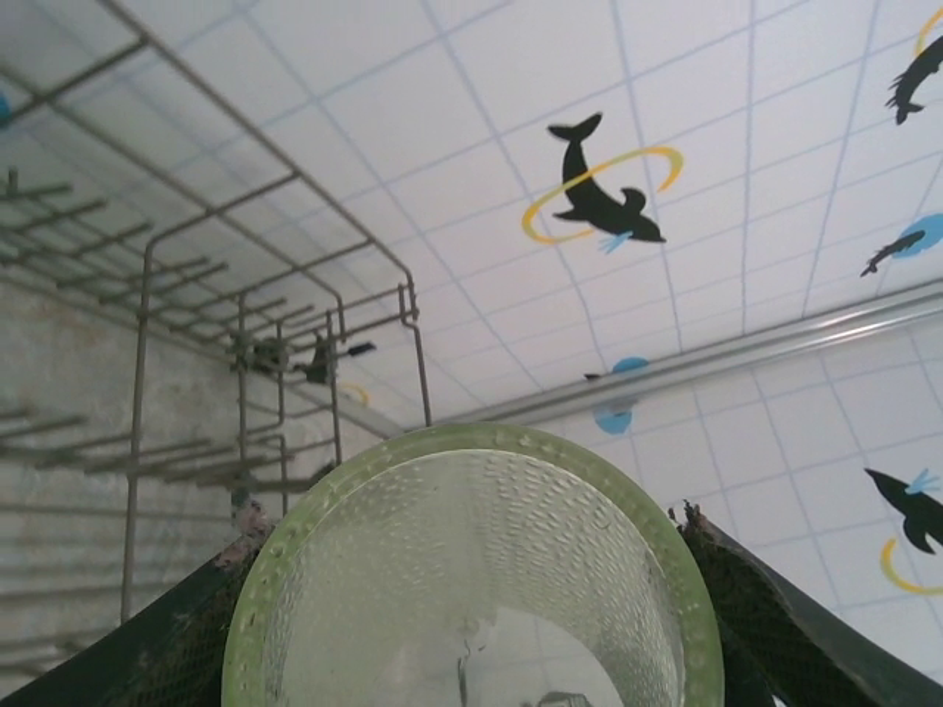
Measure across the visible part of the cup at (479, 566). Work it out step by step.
Physical size ≈ 6.2 cm
Endpoints: (254, 566), (696, 566)
Size in the image = 696 - 254 = 442 px
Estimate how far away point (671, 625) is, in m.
0.080
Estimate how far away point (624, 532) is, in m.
0.090
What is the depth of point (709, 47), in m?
0.345
